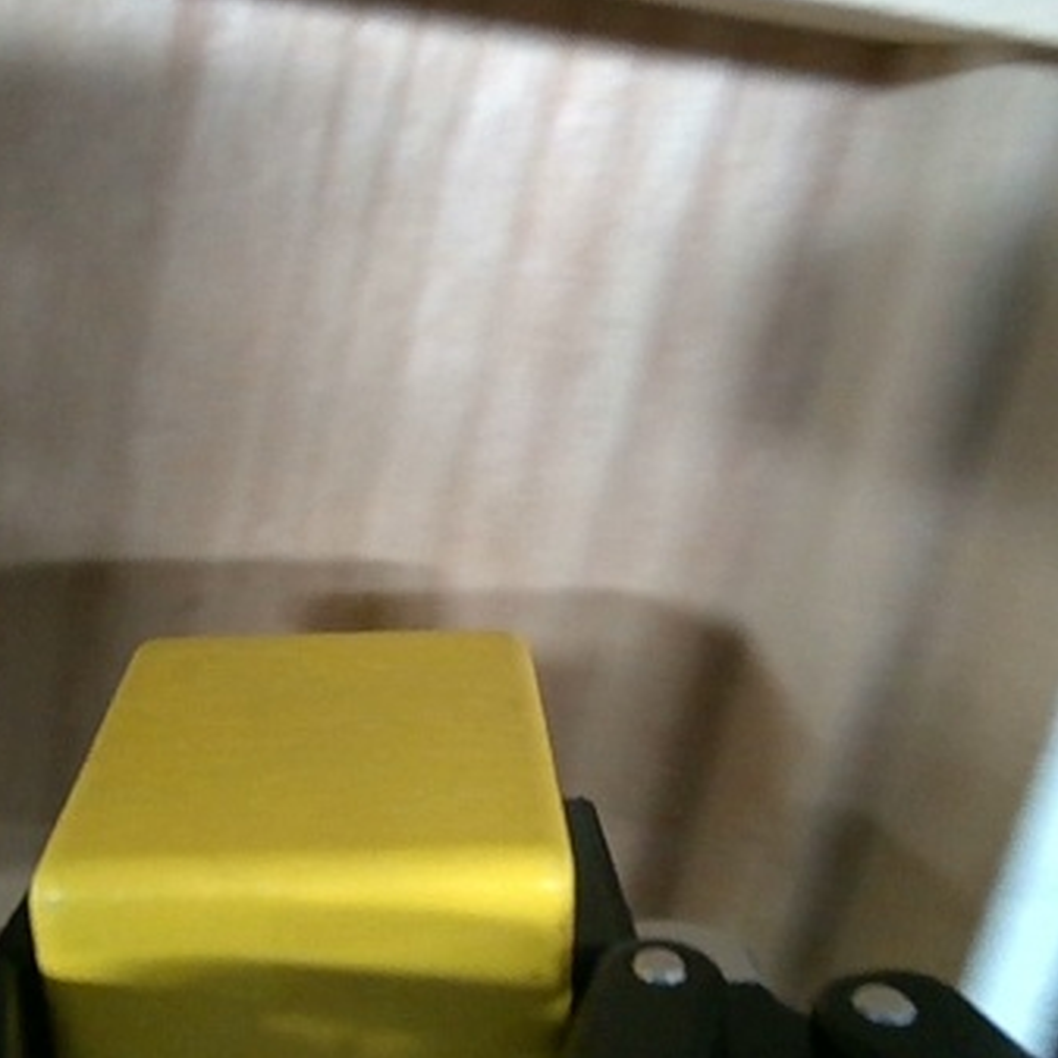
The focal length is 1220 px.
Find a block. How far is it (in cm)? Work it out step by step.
Pixel: (299, 864)
Opposite edges: (29, 897), (576, 897)
Size in the image = 576 − 29 = 547 px
Physical size ≈ 5.2 cm
Depth = focal length × physical size ÷ size in the image = 1220 × 5.2 ÷ 547 = 11.6 cm
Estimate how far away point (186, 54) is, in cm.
17.1
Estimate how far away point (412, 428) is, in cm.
19.1
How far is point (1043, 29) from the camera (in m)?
0.129
